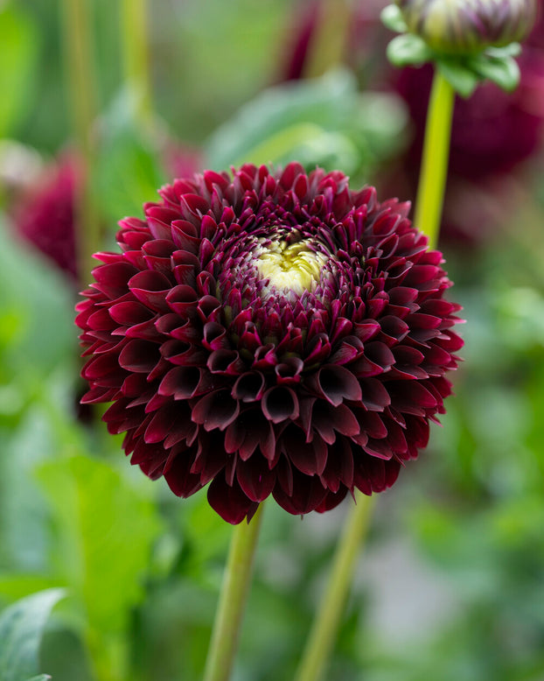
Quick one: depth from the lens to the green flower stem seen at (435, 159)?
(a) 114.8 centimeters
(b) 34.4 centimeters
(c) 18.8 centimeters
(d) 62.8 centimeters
b
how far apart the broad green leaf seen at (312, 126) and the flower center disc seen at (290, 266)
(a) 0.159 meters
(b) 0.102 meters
a
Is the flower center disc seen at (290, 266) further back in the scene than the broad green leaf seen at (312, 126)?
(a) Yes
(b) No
b
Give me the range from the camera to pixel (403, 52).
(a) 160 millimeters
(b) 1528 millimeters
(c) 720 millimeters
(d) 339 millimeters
d
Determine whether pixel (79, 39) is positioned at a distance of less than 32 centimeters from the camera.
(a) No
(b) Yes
a
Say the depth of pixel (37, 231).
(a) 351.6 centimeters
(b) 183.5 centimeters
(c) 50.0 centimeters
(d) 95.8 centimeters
c
